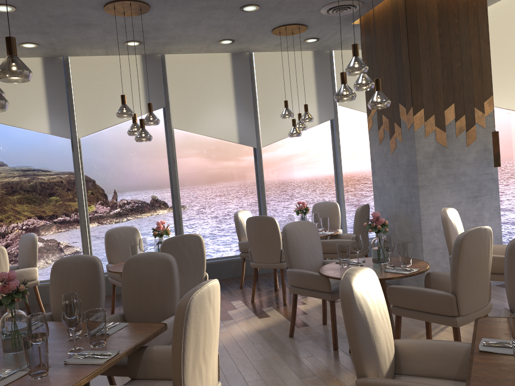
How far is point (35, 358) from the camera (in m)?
2.083
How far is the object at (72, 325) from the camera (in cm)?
244.3
